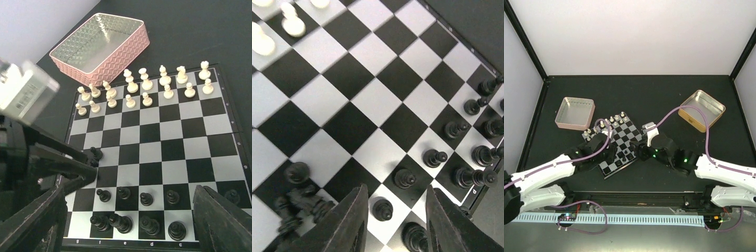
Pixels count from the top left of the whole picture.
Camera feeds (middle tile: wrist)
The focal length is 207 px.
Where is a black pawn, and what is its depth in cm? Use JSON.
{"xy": [383, 209], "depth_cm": 14.7}
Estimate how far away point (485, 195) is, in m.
0.198
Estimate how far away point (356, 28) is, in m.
0.184
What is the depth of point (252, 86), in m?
0.152
